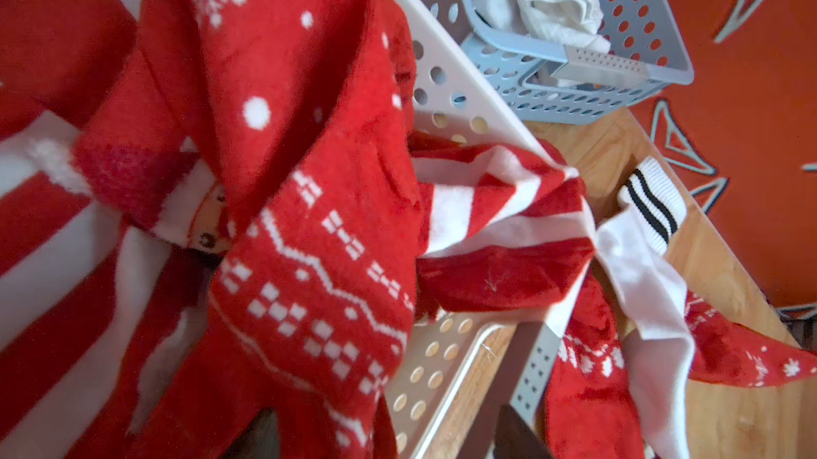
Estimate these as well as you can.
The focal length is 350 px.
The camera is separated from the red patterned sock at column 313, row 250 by 9 centimetres.
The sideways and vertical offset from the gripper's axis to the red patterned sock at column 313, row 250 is 2 centimetres left and 4 centimetres up.
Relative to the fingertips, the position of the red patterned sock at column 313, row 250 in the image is higher.
